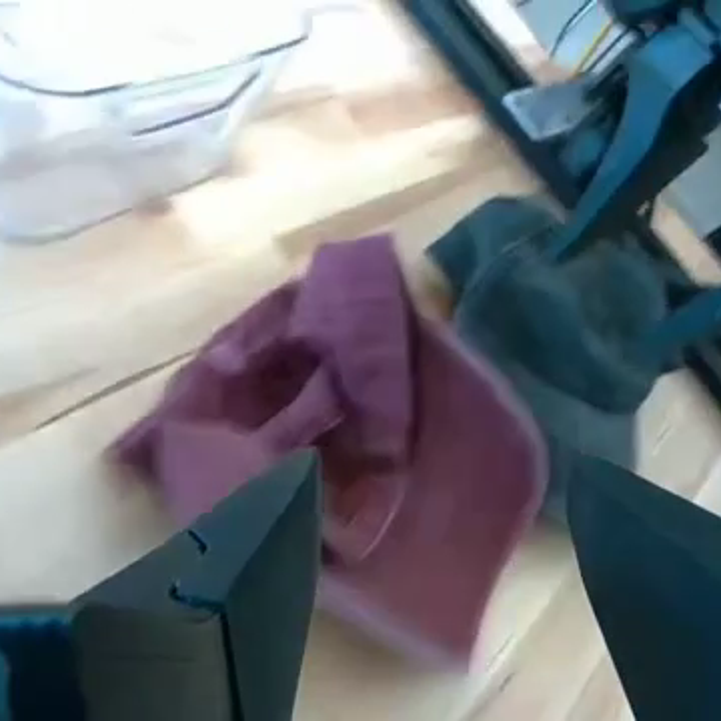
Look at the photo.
If this image were mirrored top-to-bottom, would the hat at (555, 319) then be to the left or right of the maroon cap at (337, 373)?
(1) left (2) right
(2)
Packing a shelf left to right in the order shown in the photo, does the maroon cap at (337, 373) go in after or before the hat?
(1) before (2) after
(1)
